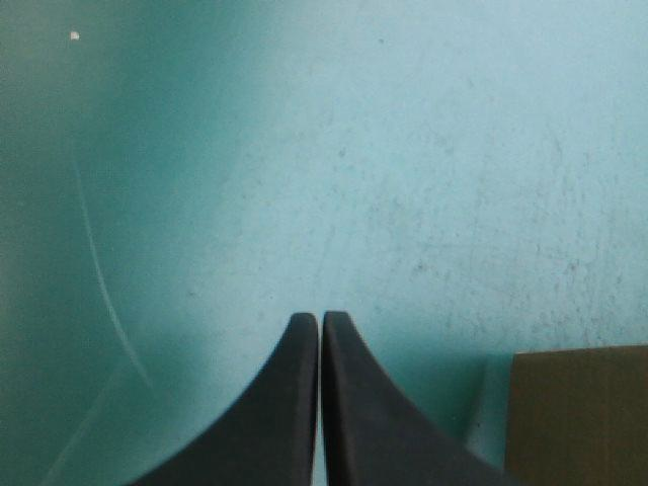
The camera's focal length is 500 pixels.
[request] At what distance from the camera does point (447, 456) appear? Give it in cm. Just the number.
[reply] 6.4
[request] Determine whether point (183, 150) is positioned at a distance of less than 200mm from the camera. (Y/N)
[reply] N
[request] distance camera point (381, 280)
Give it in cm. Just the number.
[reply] 29.2
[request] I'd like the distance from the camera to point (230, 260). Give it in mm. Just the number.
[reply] 263
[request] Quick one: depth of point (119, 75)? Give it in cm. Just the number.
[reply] 26.7
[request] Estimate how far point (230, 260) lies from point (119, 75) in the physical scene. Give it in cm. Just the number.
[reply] 11.4
